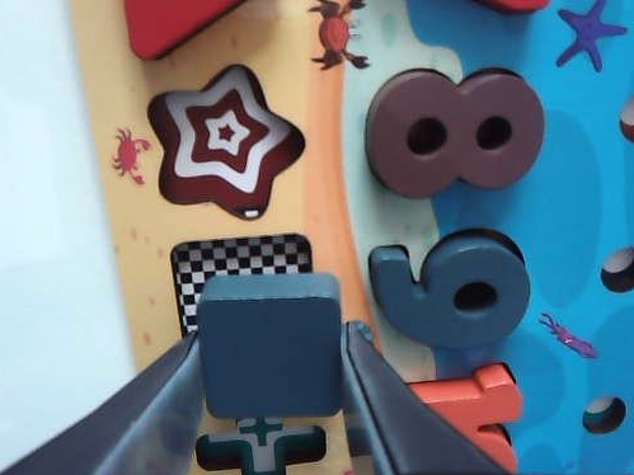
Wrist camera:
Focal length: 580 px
depth of the surface at 461,379

~0.156 m

Could you work out the distance between the surface at 438,287 and the surface at 283,174?

~0.046 m

Is the surface at 248,98 out past 0.09 m from the camera?

yep

Kindly provide the distance between the surface at 263,133 and the surface at 461,379.

~0.083 m

For this image, determine the depth of the surface at 621,318.

~0.156 m

